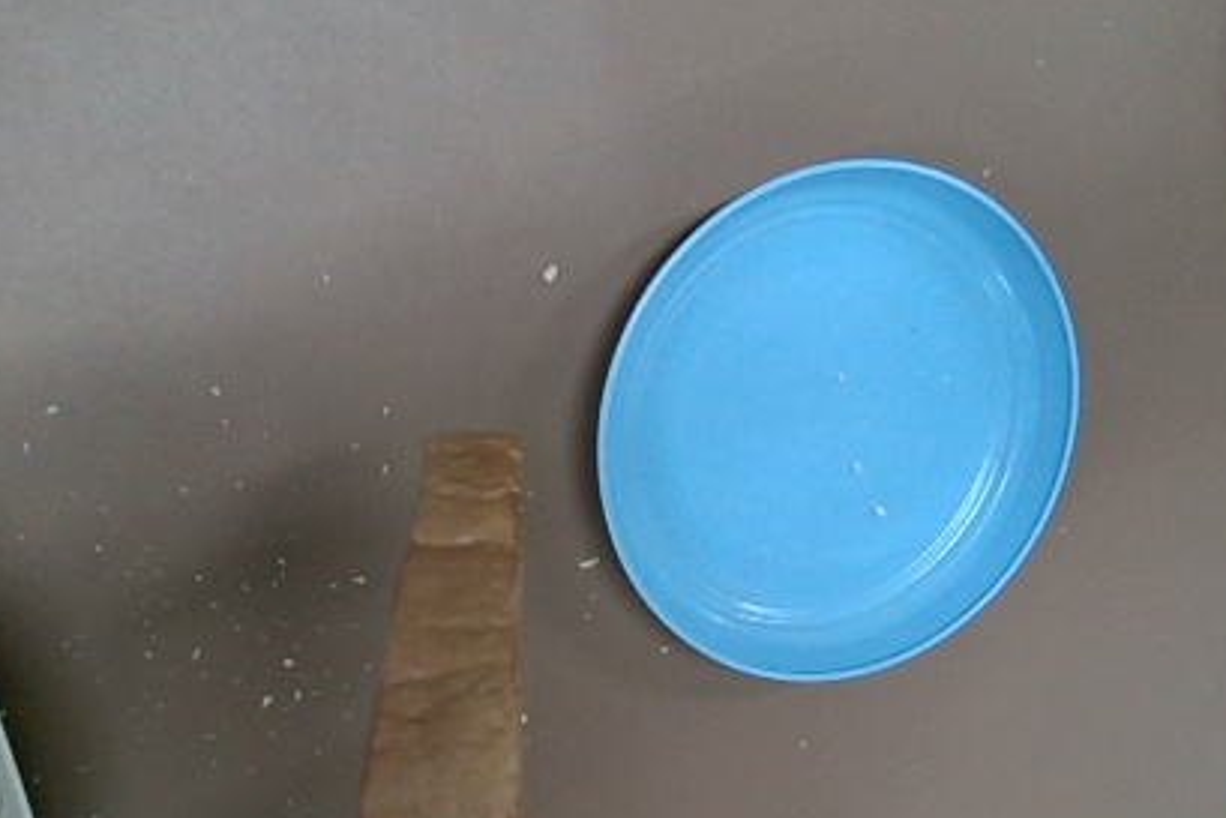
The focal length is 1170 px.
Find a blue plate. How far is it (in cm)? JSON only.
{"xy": [840, 426], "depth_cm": 44.8}
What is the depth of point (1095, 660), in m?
0.507
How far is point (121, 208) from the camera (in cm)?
38.3
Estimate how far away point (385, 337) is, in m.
0.411
